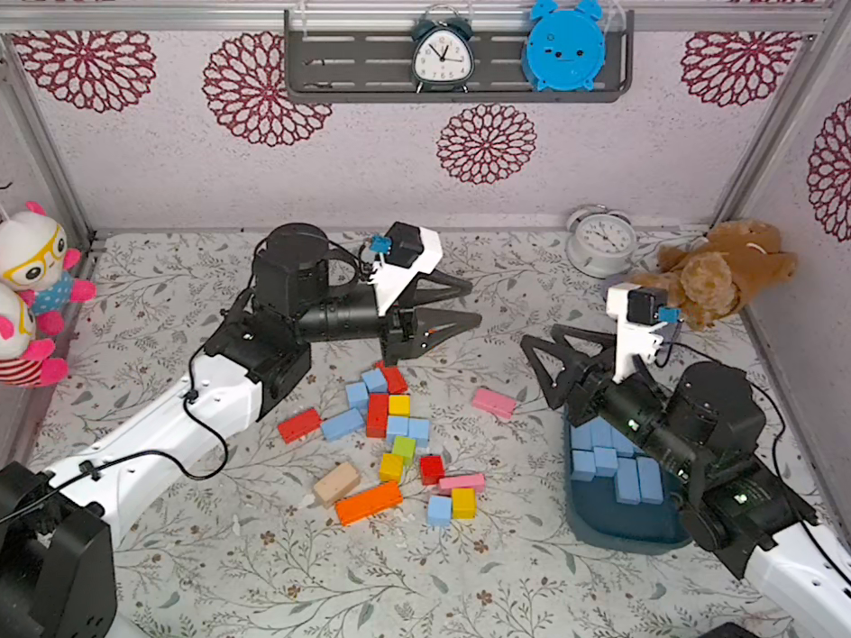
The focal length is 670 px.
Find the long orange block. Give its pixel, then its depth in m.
(363, 505), 0.907 m
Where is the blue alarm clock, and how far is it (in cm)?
(564, 50), 91.7 cm
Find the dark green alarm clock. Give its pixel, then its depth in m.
(443, 57), 0.920 m
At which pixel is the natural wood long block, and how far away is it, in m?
(337, 484), 0.906 m
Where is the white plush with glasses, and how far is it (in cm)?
(30, 250), 95.4 cm
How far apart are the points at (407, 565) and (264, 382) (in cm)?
41.1
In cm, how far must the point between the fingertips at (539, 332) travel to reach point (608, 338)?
7.1
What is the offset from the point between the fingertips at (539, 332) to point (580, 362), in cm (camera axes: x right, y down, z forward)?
1.7, 2.4, -8.7
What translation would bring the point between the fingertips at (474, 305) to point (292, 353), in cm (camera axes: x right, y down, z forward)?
-17.9, 4.3, -8.0
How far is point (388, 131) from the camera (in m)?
1.130
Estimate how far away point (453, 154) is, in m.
1.167
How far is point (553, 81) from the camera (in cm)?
91.0
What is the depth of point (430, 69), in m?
0.922
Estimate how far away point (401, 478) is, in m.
0.932
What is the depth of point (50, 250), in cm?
97.1
